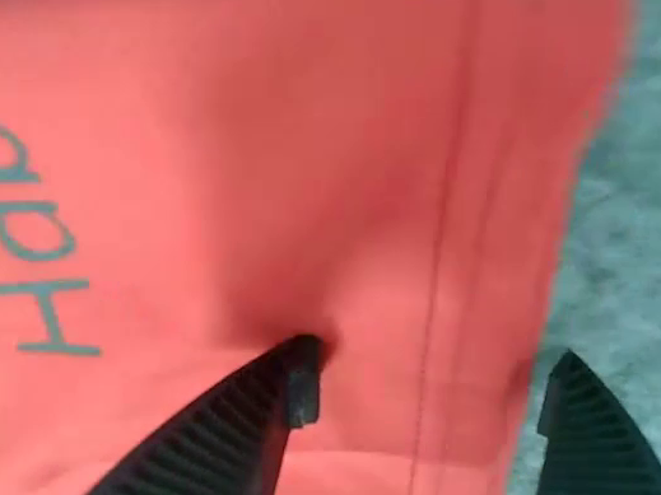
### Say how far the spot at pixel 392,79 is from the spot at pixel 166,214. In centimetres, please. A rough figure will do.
5cm

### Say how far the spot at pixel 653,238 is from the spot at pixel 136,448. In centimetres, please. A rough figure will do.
9cm

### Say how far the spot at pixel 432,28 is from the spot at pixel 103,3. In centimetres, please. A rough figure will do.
5cm

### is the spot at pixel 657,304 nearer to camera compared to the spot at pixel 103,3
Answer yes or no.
No

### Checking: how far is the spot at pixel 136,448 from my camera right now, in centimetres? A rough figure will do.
9cm

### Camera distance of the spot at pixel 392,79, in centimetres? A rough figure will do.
9cm

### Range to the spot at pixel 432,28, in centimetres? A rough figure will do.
8cm

